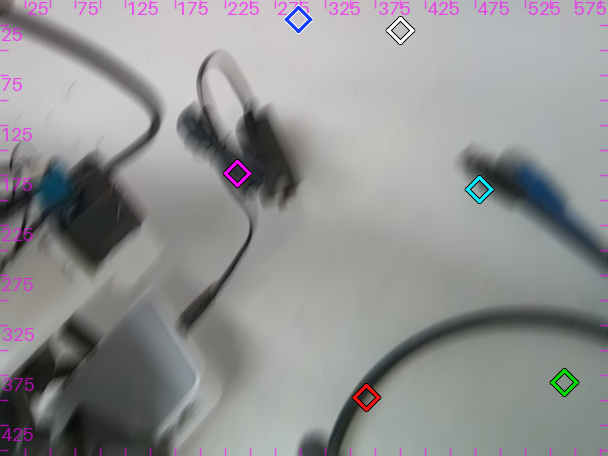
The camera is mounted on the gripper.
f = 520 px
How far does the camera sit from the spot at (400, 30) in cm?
Approximately 44.6 centimeters.
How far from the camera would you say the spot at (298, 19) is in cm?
Approximately 48.2 centimeters.
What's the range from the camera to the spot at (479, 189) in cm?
Approximately 35.6 centimeters.
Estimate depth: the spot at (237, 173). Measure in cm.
Approximately 34.9 centimeters.
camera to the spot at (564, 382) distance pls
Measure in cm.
Approximately 29.3 centimeters.
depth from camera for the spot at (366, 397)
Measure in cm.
Approximately 29.5 centimeters.
